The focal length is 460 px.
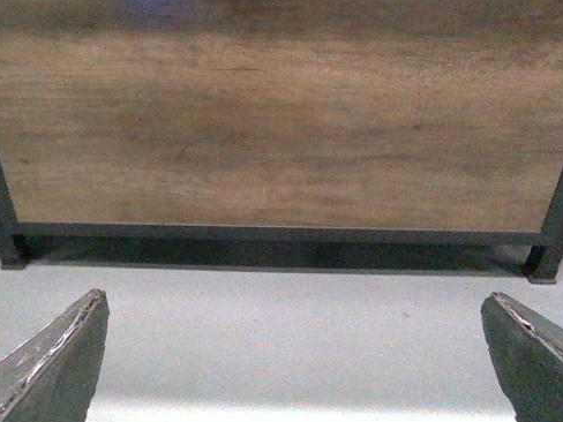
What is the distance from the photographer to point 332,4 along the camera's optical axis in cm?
60.6

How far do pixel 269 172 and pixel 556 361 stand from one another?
668mm

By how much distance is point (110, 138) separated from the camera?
0.707 m

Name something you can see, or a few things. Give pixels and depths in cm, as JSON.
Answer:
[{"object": "wood panel", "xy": [277, 106], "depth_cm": 68.0}]

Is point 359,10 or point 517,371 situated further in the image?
point 359,10

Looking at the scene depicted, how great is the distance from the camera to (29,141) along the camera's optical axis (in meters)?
0.708

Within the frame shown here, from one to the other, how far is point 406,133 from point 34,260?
73.7cm

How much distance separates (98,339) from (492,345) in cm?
8.3

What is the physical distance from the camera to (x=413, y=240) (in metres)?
0.814

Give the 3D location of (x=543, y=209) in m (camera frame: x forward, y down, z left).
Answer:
(0.786, -0.003, -0.435)

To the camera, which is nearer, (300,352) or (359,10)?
(359,10)

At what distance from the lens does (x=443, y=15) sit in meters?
0.619

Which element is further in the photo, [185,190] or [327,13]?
[185,190]

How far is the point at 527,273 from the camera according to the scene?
88.6cm

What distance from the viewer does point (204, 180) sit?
0.748m

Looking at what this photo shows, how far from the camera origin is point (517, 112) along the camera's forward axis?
693mm

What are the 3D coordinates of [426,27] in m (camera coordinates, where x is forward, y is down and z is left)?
(0.625, -0.248, -0.195)

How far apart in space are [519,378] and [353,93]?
2.026ft
